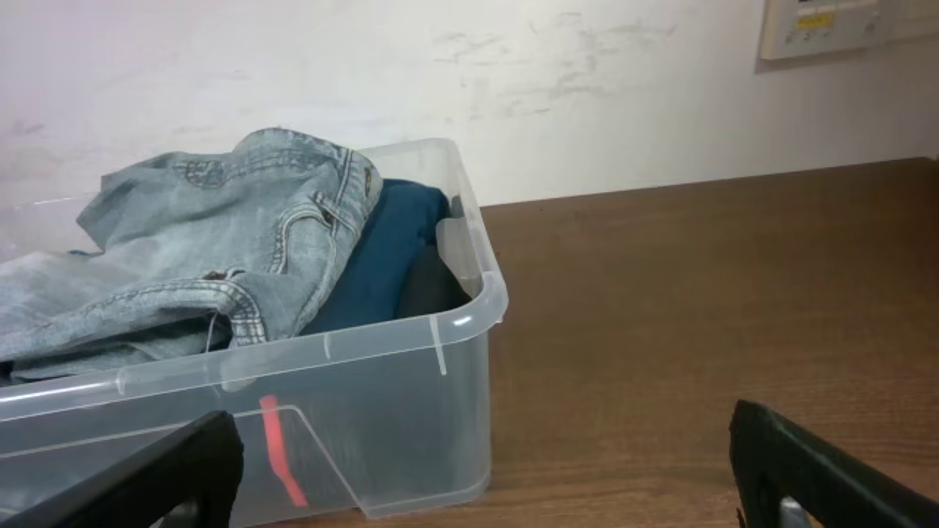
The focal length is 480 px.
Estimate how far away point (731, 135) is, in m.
0.582
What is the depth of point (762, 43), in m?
0.529
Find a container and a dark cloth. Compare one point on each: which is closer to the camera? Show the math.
Container: pixel (373, 390), depth ≈ 20.6 cm
Dark cloth: pixel (432, 292), depth ≈ 27.3 cm
Comparison: 20.6 < 27.3
Closer to the camera: container
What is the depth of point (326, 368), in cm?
19.3
